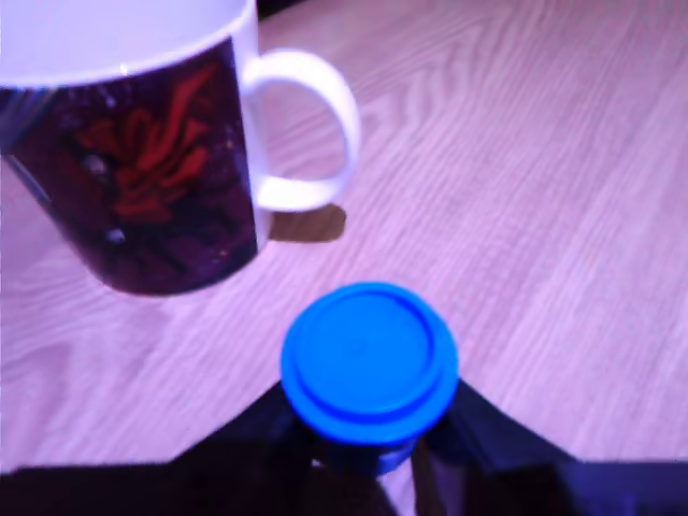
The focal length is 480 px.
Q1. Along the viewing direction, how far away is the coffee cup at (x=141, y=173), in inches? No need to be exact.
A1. 5in

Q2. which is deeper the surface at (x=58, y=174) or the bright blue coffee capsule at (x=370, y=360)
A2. The surface at (x=58, y=174)

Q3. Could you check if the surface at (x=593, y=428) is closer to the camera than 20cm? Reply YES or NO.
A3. YES

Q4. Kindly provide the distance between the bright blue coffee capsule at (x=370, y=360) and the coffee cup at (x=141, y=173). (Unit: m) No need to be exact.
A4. 0.08m

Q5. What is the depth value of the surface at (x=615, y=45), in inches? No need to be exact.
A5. 11in

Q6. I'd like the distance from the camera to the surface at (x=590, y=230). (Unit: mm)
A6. 181mm

